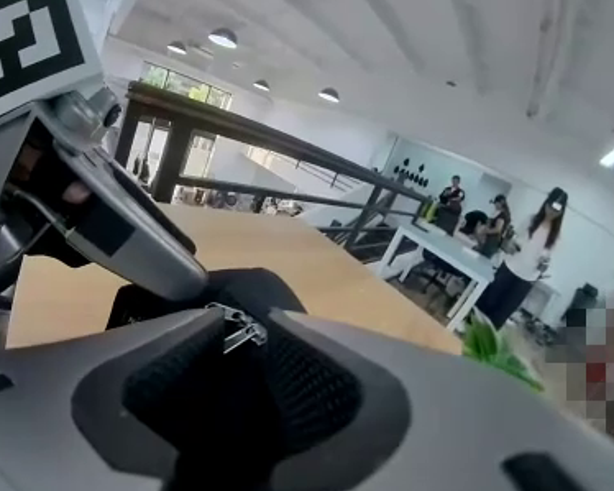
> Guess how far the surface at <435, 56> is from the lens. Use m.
3.932 m
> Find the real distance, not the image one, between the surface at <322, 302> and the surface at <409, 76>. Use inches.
261.2 in
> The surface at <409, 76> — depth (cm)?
510.7 cm
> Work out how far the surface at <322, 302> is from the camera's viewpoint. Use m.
0.499 m
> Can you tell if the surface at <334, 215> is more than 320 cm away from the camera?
yep
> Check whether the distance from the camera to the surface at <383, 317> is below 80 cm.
yep
